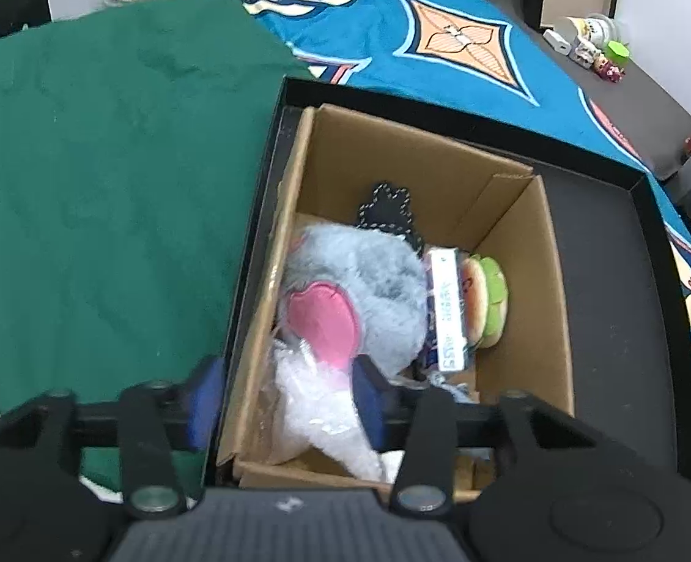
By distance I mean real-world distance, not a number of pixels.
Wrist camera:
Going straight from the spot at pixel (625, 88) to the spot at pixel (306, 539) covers 37 inches.
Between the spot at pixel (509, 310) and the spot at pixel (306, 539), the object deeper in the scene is the spot at pixel (509, 310).
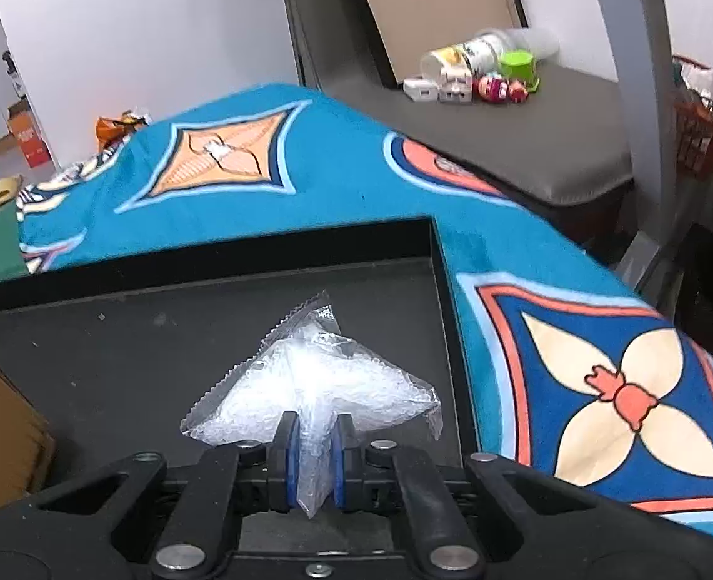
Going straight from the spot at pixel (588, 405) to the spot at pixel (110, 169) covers 21 inches.
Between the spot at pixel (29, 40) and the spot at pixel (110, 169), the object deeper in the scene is the spot at pixel (29, 40).
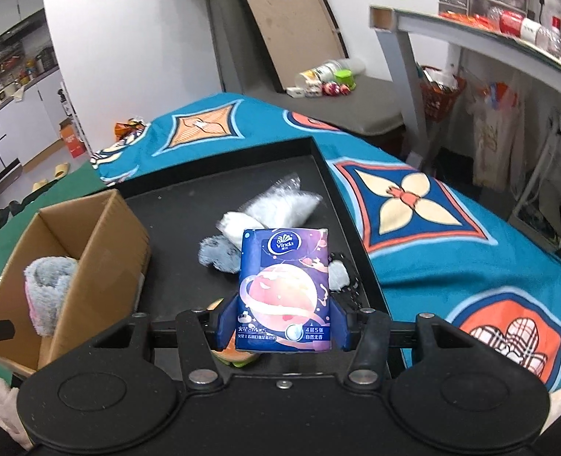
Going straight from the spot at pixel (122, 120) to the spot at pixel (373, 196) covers 60 inches.
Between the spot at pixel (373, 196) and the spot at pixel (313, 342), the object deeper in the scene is the spot at pixel (373, 196).
